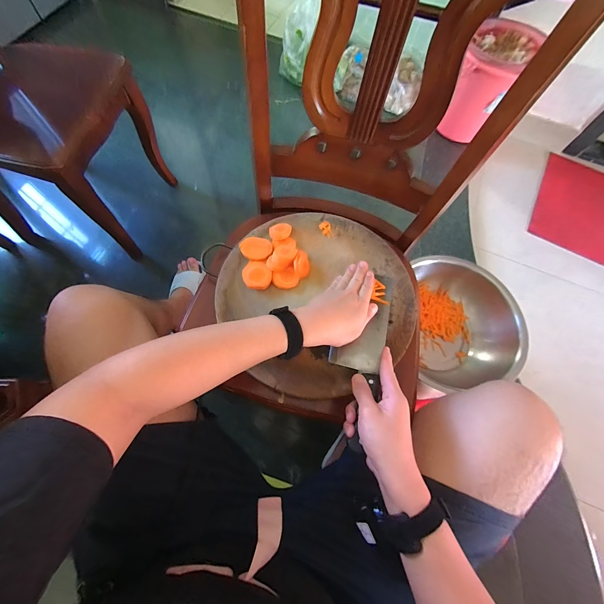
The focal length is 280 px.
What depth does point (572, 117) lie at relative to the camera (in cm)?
143.1

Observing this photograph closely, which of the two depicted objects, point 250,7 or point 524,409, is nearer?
point 250,7

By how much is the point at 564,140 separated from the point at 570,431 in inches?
55.48

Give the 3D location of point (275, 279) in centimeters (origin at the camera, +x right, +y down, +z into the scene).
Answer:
(-4.7, -3.8, 48.5)

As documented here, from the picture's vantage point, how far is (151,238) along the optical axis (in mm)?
1070

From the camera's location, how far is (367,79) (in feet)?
1.323

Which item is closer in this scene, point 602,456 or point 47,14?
point 602,456

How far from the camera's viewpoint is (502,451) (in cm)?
37.7

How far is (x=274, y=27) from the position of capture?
1755 millimetres

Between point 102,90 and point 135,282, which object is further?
point 135,282

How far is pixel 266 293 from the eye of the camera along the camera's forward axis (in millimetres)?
487

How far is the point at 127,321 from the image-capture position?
1.334 ft

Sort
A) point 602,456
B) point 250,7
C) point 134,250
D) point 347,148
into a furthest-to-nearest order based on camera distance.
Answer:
point 602,456
point 134,250
point 347,148
point 250,7

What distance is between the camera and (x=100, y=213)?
810mm

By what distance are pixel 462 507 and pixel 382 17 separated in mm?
619

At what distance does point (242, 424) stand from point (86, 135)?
2.817 feet

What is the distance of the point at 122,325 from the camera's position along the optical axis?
1.304ft

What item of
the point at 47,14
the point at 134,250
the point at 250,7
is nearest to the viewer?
the point at 250,7

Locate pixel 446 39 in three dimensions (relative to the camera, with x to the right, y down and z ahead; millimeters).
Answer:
(172, -313, 345)

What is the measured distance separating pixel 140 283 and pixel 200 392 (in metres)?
0.868

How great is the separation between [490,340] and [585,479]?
101.3cm

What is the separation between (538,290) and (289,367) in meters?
1.260

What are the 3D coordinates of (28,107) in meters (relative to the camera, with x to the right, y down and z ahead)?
(-0.893, -0.632, 0.885)
